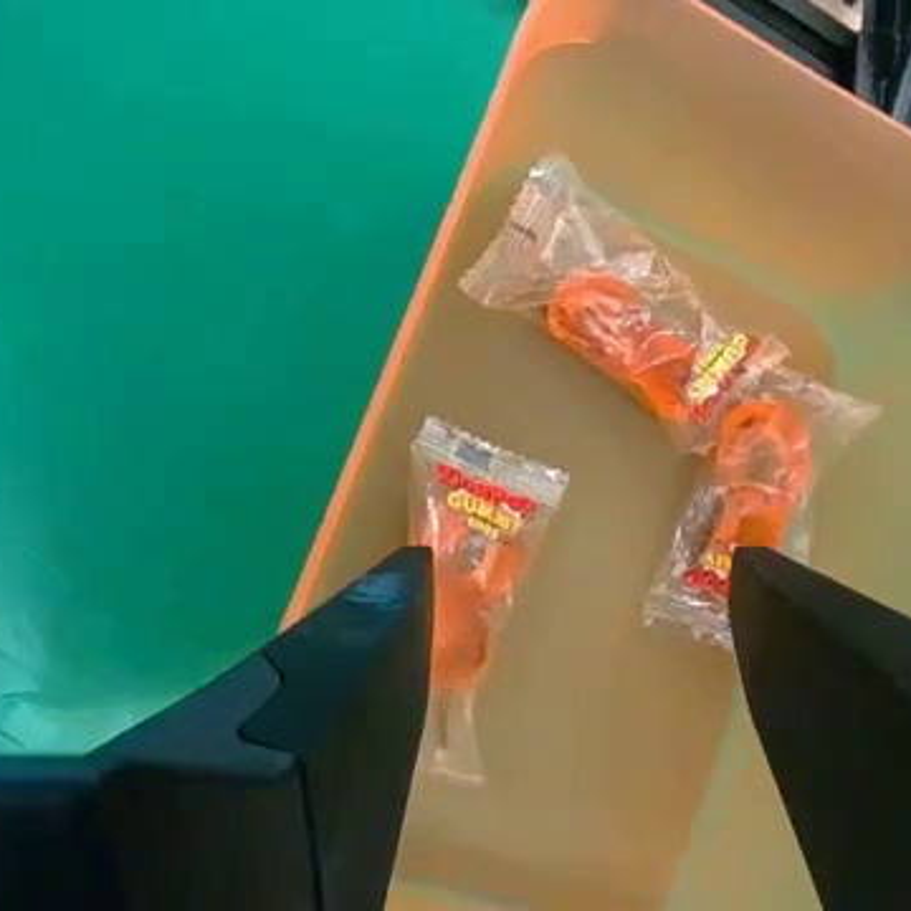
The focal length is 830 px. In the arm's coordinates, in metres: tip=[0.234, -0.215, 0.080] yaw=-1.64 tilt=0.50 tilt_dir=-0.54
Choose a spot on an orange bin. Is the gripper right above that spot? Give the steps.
Orange bin: pixel (859, 249)
Spot straight below the gripper: (490, 564)
Offset right in the picture ≈ 0.084 m
Offset up in the picture ≈ 0.073 m
Picture right, in the arm's axes = (cos(yaw), sin(yaw)) = (cos(-1.64), sin(-1.64)) = (-0.069, -0.998)
Picture up, in the arm's axes = (-sin(yaw), cos(yaw)) = (0.998, -0.069)
Move = offset right · picture right + offset up · picture up = 0.084 · (-0.069, -0.998) + 0.073 · (0.998, -0.069) = (0.067, -0.089) m
Goal = tip + move = (0.234, -0.215) + (0.067, -0.089) = (0.301, -0.304) m
Distance to move = √(0.067² + (-0.089)²) = 0.111 m
Lined up (within 0.02 m)? 0.111 ≥ 0.02, so no
